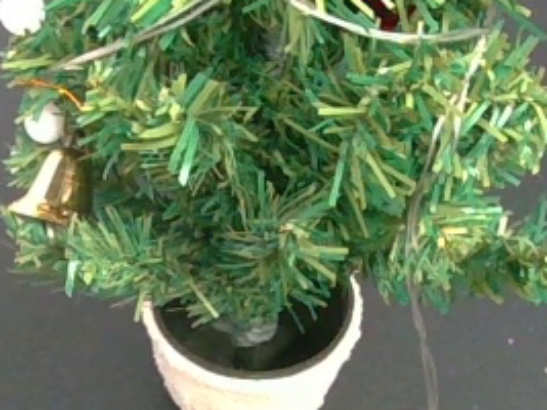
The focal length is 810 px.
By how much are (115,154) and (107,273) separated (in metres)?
0.04

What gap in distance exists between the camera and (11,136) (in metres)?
0.56

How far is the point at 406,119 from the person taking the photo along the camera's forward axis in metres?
0.24

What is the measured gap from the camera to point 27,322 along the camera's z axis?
0.44m

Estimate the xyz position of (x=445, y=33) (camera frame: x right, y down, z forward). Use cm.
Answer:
(4.6, -4.7, 23.9)

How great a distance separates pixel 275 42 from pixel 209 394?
181 mm

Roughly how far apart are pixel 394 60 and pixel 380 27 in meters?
0.01

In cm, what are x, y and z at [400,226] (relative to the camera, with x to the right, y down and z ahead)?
(4.1, 0.8, 27.6)

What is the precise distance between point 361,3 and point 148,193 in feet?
0.32

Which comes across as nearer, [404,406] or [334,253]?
[334,253]

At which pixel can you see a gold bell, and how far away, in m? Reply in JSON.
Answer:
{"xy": [54, 185], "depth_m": 0.286}

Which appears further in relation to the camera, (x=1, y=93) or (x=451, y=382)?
(x=1, y=93)

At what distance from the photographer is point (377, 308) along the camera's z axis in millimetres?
474

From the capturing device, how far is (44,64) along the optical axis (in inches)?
10.80

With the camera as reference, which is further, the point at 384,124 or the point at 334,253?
the point at 334,253

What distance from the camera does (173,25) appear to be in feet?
0.81

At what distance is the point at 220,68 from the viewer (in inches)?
10.64

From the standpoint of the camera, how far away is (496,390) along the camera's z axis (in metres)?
0.44
